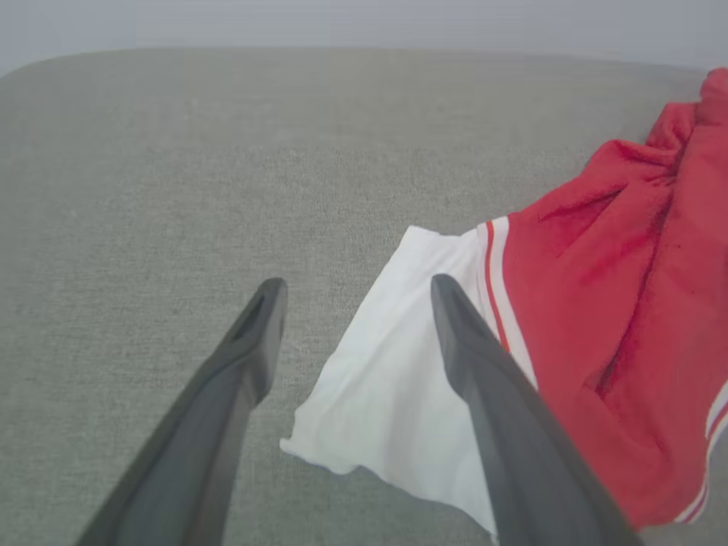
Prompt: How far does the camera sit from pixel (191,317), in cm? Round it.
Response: approx. 20 cm

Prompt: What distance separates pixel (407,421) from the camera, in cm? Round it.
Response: approx. 18 cm

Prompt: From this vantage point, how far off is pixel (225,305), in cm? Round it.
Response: approx. 21 cm

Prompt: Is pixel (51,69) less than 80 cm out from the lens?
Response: yes

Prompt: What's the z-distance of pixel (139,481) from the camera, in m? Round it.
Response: approx. 0.06 m

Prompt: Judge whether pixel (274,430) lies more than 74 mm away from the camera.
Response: yes

